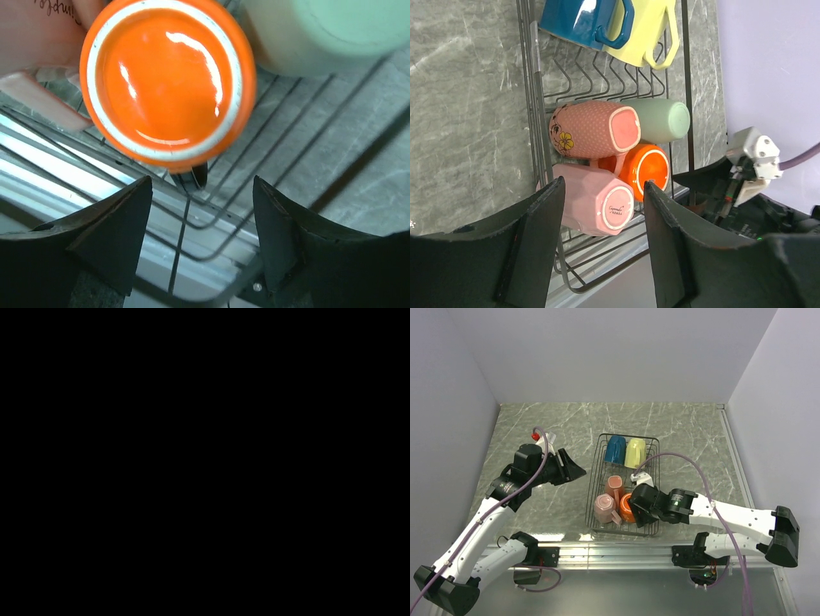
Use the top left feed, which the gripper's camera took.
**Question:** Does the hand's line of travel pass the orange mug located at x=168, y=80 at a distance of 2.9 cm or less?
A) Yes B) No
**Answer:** B) No

